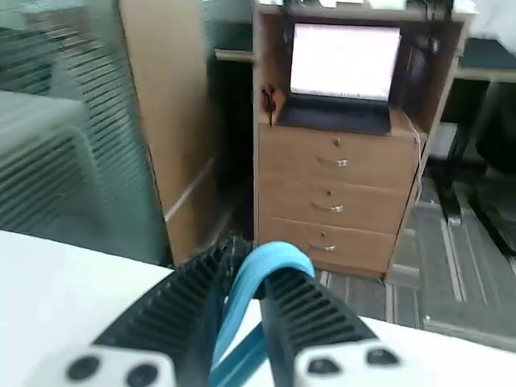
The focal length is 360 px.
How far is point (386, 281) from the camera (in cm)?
150.5
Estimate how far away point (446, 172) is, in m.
2.140
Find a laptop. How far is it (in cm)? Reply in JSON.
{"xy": [343, 64], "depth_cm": 123.2}
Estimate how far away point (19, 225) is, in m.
0.860
